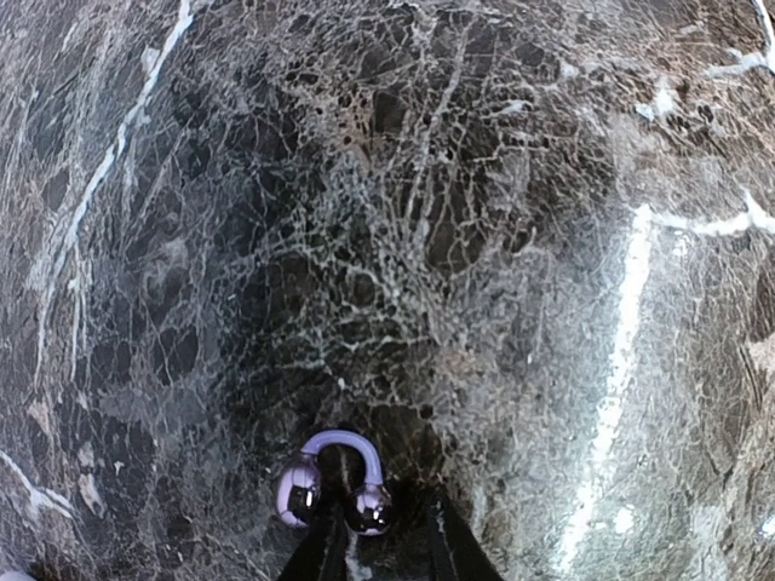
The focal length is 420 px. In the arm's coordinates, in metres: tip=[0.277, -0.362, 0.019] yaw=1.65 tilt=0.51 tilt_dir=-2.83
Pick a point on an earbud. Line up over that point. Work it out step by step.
Earbud: at (297, 495)
Where the gripper would land: (389, 504)
Error right in the image ≈ -0.022 m
Error up in the image ≈ 0.004 m
Image right, in the arm's axes = (cos(yaw), sin(yaw)) = (cos(1.65), sin(1.65)) = (-0.079, 0.997)
Image up, in the arm's axes = (-sin(yaw), cos(yaw)) = (-0.997, -0.079)
Move = error right · image right + error up · image up = -0.022 · (-0.079, 0.997) + 0.004 · (-0.997, -0.079) = (-0.002, -0.022) m
Target = tip + move = (0.277, -0.362) + (-0.002, -0.022) = (0.275, -0.384) m
Distance to move = √((-0.002)² + (-0.022)²) = 0.022 m
Lined up before the move (within 0.02 m)? 0.022 ≥ 0.02, so no
